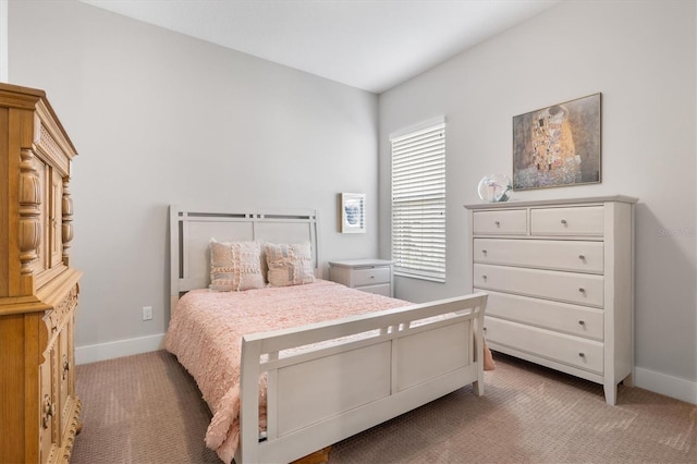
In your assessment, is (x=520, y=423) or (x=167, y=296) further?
(x=167, y=296)

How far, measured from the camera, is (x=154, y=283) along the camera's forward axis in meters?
3.09

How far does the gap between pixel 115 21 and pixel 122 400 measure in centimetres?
293

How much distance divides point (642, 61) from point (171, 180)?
12.2ft

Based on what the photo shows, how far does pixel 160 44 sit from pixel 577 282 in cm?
381

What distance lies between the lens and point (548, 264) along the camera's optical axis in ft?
7.95

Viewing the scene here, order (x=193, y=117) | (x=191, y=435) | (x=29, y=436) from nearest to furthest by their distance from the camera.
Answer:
(x=29, y=436) → (x=191, y=435) → (x=193, y=117)

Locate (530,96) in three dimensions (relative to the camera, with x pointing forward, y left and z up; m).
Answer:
(2.97, -1.55, 1.15)

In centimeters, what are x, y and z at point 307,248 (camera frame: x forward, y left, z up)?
(352, 41, -17)

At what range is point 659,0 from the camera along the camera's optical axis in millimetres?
2277

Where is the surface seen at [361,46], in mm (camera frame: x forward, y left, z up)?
(3367, -121, 1787)

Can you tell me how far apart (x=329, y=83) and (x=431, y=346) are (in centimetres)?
330

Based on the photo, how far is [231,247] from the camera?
3.12 m

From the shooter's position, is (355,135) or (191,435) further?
(355,135)

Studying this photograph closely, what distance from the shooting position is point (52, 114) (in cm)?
117

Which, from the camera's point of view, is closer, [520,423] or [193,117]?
[520,423]

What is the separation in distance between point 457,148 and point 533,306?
1754mm

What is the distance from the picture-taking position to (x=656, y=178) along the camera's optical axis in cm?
231

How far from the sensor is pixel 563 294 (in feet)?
7.68

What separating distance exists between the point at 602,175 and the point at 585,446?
1.82 metres

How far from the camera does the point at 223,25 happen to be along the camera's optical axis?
10.00 feet

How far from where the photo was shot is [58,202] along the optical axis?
1536mm

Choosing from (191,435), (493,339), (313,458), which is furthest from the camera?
(493,339)
